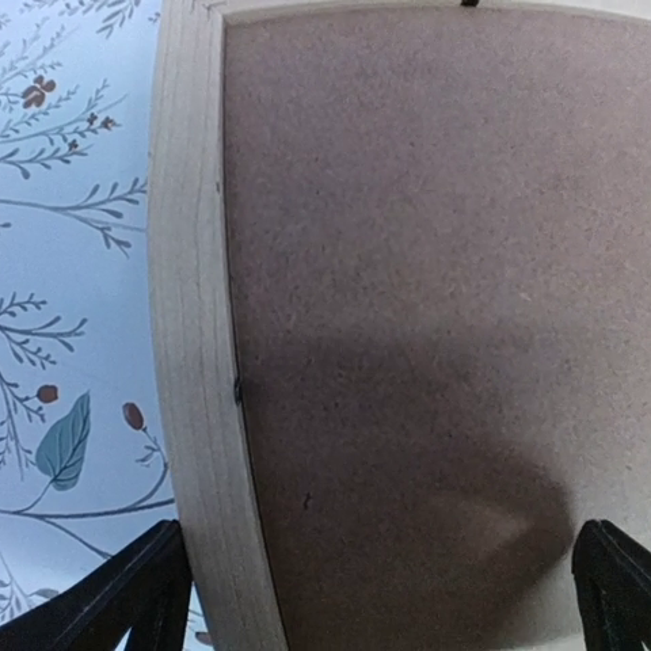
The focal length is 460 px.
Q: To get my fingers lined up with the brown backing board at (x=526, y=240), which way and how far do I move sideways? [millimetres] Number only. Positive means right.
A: +35
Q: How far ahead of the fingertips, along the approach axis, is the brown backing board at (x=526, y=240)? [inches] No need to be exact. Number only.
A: 2
